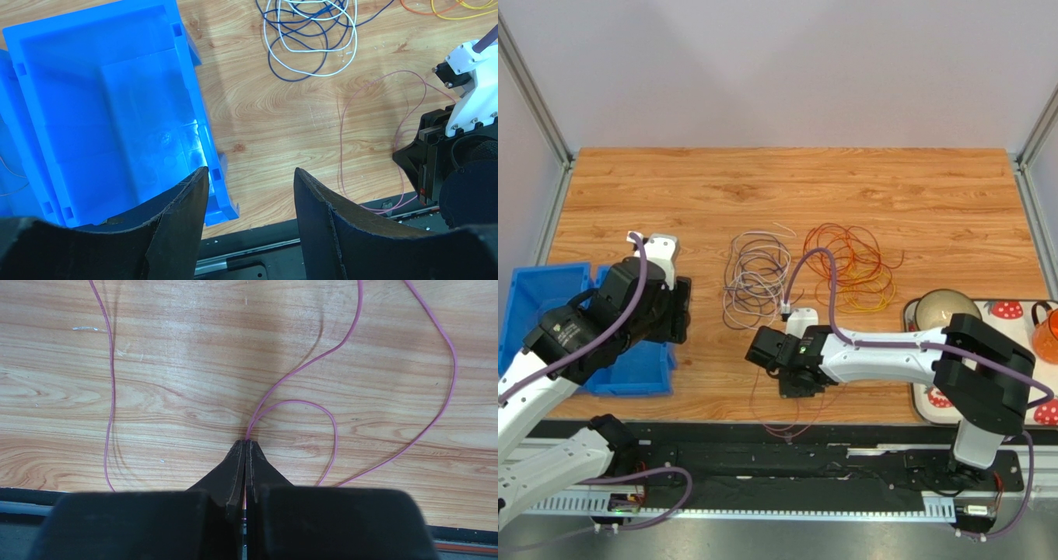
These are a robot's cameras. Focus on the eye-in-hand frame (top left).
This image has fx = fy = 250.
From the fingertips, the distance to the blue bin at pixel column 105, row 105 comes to 26.8 cm.
